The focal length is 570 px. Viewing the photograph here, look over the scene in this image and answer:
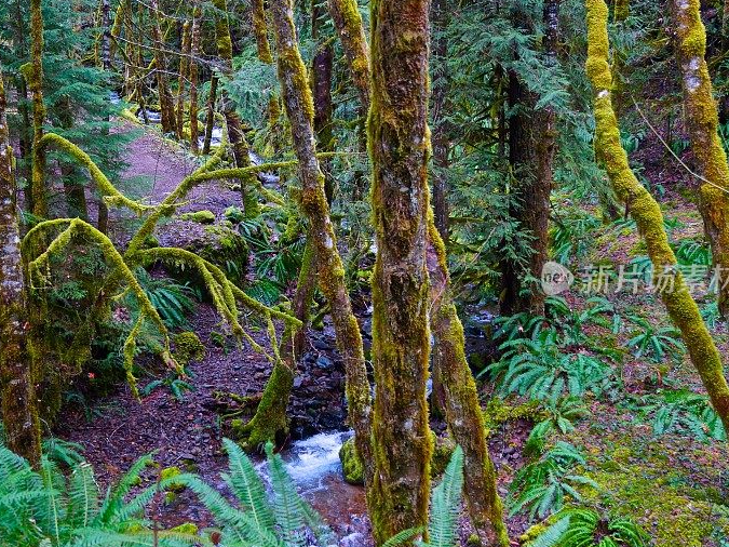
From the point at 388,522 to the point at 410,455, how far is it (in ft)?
1.18

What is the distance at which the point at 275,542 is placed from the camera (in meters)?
2.68

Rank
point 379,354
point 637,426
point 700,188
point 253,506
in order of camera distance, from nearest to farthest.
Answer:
point 379,354, point 253,506, point 700,188, point 637,426

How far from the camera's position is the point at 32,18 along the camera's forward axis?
21.7 ft

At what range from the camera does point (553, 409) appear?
7375 millimetres

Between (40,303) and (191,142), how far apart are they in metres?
10.3

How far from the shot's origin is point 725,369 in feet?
24.2

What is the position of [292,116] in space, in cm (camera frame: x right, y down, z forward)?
(-61, -132, 481)

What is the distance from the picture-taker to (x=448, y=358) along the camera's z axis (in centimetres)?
445

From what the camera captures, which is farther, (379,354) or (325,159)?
(325,159)

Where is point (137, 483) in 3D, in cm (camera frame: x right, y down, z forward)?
(-252, 234, 628)

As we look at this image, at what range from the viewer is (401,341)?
249 centimetres

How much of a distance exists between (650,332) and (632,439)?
2149 mm

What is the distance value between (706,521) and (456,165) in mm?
5355

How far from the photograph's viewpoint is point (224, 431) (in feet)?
25.7

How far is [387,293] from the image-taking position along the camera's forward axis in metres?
2.48

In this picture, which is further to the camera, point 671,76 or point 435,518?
point 671,76

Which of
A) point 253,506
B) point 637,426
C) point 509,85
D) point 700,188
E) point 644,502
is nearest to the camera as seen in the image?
point 253,506

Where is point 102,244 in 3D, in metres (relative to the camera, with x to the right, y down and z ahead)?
(-2.58, -0.28, 5.54)

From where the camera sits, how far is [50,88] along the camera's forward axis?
7.53 meters

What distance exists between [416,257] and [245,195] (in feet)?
36.0

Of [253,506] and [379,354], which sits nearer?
[379,354]

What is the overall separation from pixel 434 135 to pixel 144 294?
434 cm
